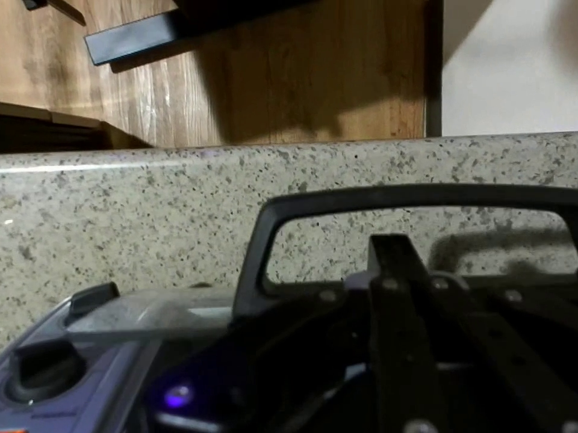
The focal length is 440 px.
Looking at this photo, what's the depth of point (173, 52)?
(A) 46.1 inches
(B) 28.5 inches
A
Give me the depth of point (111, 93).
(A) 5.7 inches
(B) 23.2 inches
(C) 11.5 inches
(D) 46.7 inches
D
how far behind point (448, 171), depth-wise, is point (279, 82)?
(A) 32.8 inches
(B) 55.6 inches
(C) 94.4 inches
A
